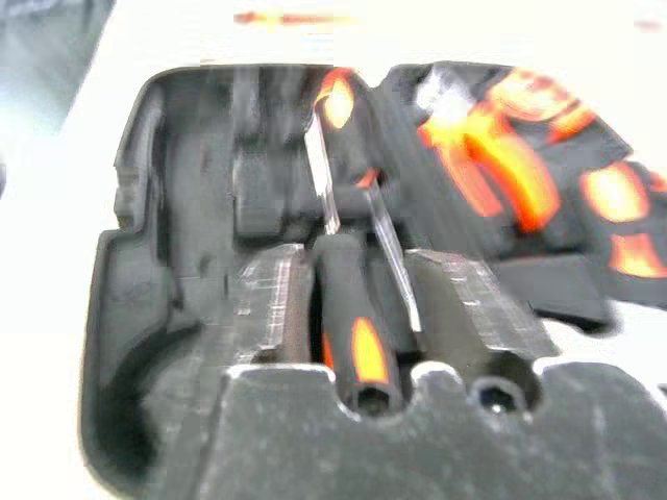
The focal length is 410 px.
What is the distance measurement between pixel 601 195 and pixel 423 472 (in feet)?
0.66

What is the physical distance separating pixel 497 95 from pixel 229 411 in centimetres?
25.6

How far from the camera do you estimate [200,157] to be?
21.3 cm

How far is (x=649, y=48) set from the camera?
1.294 feet

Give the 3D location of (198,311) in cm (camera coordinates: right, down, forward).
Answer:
(-4.9, 2.5, 15.4)

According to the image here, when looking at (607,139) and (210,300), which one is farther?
(607,139)

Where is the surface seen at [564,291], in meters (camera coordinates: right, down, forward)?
(0.098, 0.019, 0.168)

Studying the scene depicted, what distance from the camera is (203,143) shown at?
219 mm

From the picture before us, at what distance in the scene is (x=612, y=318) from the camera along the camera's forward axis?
0.16 m

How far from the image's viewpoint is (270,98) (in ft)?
0.79

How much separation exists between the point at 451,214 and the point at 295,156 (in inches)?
3.39

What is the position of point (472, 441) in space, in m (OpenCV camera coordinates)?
(0.017, 0.023, 0.049)

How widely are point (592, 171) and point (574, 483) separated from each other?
0.683 ft

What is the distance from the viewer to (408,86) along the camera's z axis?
25.0cm

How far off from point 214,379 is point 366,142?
0.576ft

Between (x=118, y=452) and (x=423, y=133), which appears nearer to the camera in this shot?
(x=118, y=452)

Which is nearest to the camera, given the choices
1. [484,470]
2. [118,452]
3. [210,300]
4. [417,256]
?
[484,470]

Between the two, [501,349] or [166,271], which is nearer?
[501,349]

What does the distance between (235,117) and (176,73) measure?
0.150ft

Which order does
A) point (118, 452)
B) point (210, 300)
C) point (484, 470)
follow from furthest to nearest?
point (210, 300) > point (118, 452) > point (484, 470)

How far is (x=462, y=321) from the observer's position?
0.07m

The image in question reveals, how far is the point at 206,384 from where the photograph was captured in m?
0.06

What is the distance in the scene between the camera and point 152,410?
0.13 m
